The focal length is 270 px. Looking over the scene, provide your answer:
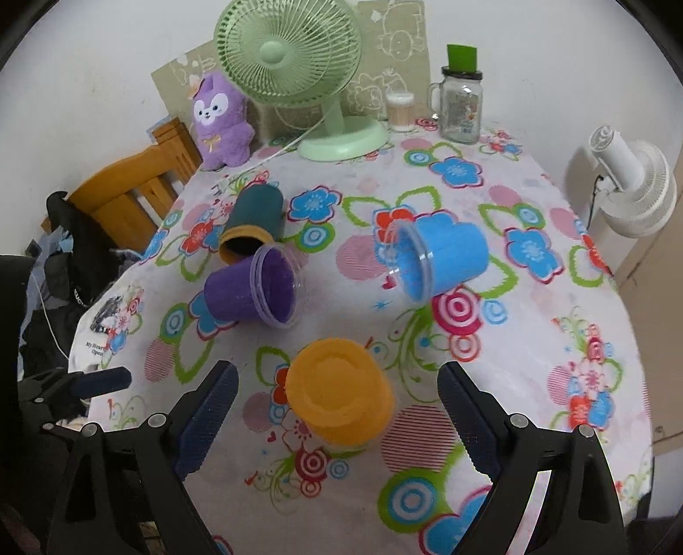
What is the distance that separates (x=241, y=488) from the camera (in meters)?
0.166

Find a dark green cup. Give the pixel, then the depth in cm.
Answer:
[252,224], 27.8 cm

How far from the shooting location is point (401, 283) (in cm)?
26.2

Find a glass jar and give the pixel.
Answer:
(459, 106)

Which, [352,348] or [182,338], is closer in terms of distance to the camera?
[352,348]

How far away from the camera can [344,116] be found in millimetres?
517

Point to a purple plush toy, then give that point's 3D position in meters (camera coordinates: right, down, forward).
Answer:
[220,123], at (-0.237, -0.307, 0.428)

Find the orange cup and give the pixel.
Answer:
[339,405]

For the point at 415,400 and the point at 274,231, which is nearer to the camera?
the point at 415,400

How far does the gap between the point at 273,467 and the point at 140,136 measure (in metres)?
0.792

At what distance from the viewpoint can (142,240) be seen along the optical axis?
76.9 centimetres

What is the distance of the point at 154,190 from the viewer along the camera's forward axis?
604mm

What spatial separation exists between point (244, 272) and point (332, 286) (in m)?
0.095

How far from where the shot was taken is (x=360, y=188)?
0.367m

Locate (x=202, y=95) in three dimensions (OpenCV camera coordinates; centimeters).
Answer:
(-28.4, -38.2, 40.6)

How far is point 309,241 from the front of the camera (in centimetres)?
31.9

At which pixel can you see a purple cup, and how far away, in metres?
(257, 293), 0.211 metres

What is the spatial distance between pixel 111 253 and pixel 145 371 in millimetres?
835

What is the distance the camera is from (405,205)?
33.0 centimetres

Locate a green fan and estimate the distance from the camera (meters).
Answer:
(296,66), 0.265 meters

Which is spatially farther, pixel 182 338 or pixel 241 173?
pixel 241 173

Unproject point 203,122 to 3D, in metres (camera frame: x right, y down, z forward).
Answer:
(-0.279, -0.320, 0.428)

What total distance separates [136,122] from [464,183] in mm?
770
